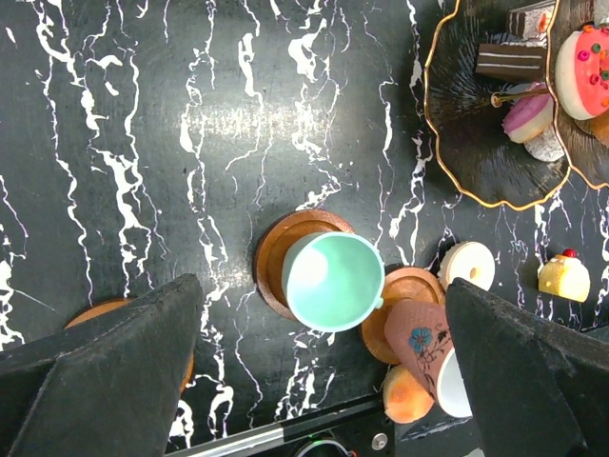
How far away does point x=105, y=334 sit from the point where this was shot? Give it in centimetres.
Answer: roughly 9.1 cm
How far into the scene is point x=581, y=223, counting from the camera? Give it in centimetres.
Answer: roughly 54.5 cm
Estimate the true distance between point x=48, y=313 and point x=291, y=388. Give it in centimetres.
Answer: roughly 22.8 cm
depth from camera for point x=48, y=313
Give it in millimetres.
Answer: roughly 333 mm
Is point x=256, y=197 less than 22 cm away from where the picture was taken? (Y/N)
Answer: N
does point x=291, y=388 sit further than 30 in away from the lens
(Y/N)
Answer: N
